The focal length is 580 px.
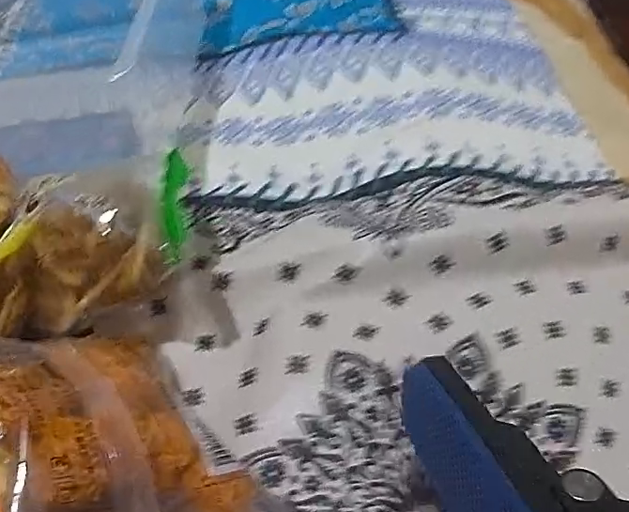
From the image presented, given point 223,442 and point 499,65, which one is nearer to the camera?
point 223,442

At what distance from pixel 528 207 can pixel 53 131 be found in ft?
0.60

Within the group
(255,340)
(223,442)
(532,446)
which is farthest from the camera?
(255,340)

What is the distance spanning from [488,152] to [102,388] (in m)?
0.18

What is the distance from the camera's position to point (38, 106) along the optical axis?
189 millimetres

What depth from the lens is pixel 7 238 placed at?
0.524 ft

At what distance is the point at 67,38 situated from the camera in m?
0.33

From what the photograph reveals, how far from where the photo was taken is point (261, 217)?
23.0 centimetres

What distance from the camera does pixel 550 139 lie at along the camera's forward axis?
25.6 centimetres

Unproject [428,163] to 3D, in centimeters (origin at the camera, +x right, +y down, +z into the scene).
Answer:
(4.8, -3.6, 23.4)

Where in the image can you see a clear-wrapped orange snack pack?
[93,430]

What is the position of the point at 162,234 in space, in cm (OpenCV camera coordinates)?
(-4.5, -0.6, 16.7)

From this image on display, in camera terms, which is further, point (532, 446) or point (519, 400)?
point (519, 400)

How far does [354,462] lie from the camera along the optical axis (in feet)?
0.51

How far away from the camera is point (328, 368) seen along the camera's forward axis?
173 millimetres

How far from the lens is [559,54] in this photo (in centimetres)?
31.4

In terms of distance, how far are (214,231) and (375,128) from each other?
0.292 feet

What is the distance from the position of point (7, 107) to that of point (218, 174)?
94 mm
